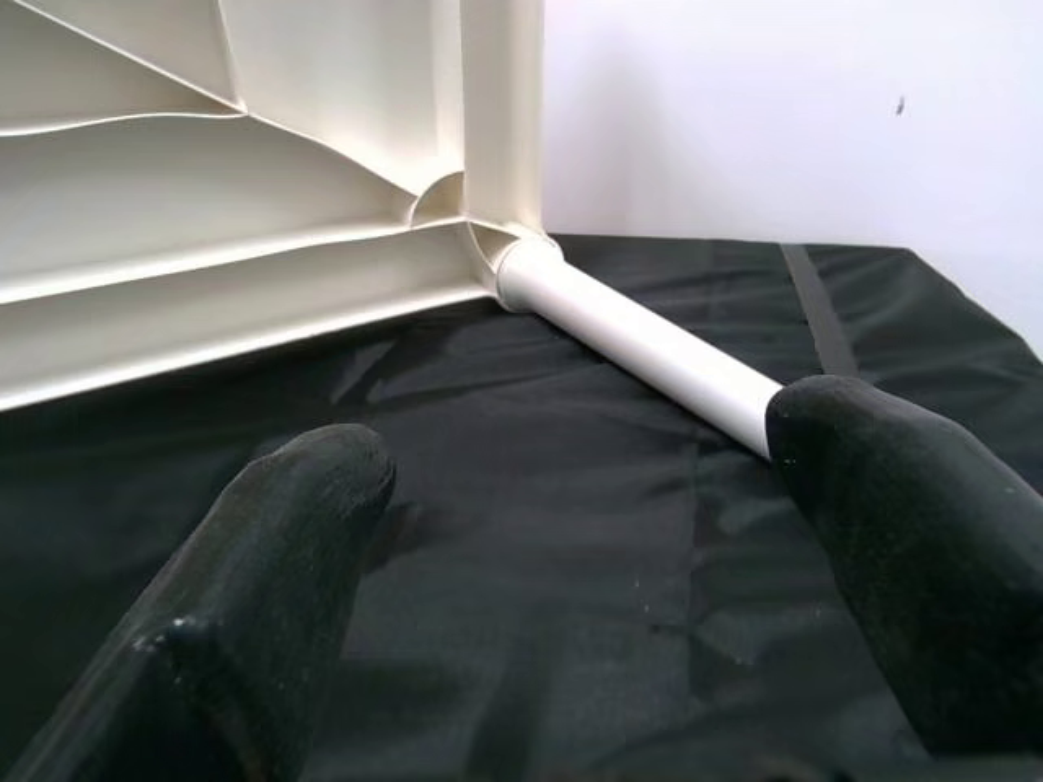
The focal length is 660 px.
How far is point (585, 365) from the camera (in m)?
0.370
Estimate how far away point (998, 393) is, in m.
0.288
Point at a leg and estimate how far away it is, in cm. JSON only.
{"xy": [651, 351], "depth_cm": 34.0}
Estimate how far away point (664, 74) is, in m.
0.518
